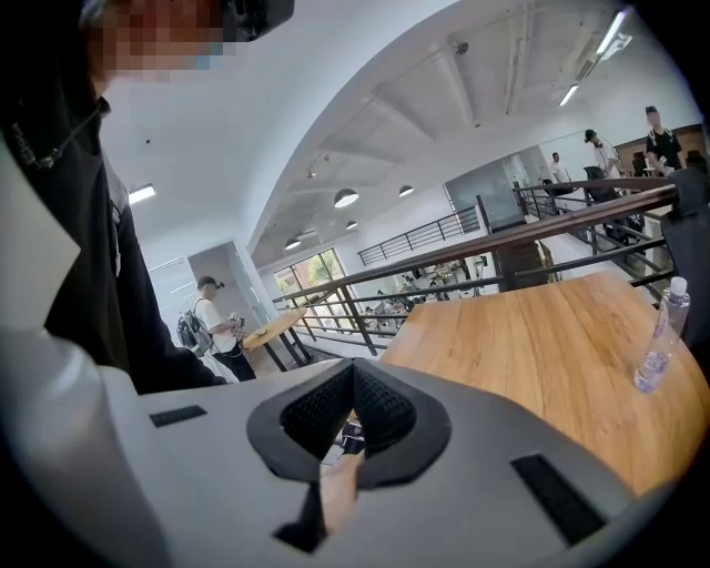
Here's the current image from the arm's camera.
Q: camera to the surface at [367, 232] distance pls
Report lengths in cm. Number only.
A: 732.1
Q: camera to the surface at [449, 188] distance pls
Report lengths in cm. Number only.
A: 489.8
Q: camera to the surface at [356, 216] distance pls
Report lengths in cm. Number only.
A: 690.0
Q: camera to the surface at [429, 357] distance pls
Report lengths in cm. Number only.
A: 51.8
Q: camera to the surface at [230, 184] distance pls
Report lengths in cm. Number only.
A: 235.0
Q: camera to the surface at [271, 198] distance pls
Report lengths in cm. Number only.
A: 163.3
